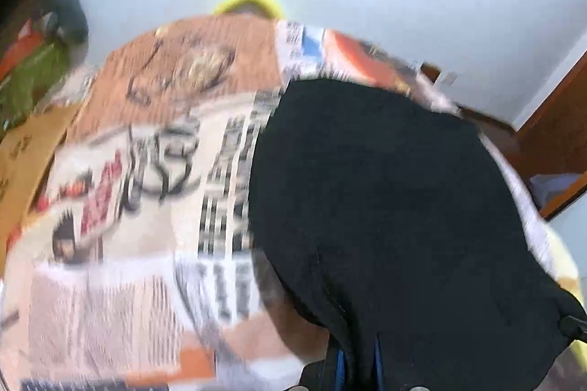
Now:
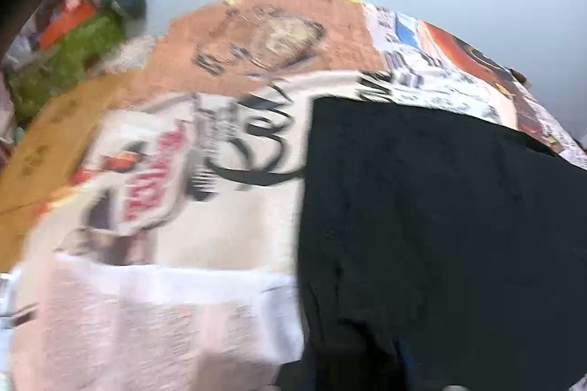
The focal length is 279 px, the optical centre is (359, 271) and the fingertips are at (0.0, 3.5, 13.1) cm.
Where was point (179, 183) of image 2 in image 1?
[117, 203]
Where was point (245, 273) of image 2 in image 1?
[163, 259]
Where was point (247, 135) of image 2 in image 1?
[165, 159]
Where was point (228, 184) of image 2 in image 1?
[150, 200]
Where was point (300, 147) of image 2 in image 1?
[199, 166]
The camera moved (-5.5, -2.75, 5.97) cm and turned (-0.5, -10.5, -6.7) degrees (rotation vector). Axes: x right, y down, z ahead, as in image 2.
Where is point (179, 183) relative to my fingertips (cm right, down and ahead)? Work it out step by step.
Match in image 1: (117, 203)
Lens distortion: too large to triangulate
Estimated depth ≈ 17.4 cm
Right of the camera ≈ -13.9 cm
Down from the camera ≈ -6.7 cm
From the fingertips = (right, down, depth) − fingertips = (-13.9, -6.7, 17.4) − (0.0, 3.5, 13.1) = (-13.9, -10.2, 4.3) cm
Between the fingers? no
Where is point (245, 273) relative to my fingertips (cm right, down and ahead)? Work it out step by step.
Match in image 1: (163, 259)
Lens distortion: too large to triangulate
Estimated depth ≈ 14.2 cm
Right of the camera ≈ -6.2 cm
Down from the camera ≈ 0.1 cm
From the fingertips = (right, down, depth) − fingertips = (-6.2, 0.1, 14.2) − (0.0, 3.5, 13.1) = (-6.2, -3.4, 1.1) cm
Between the fingers? no
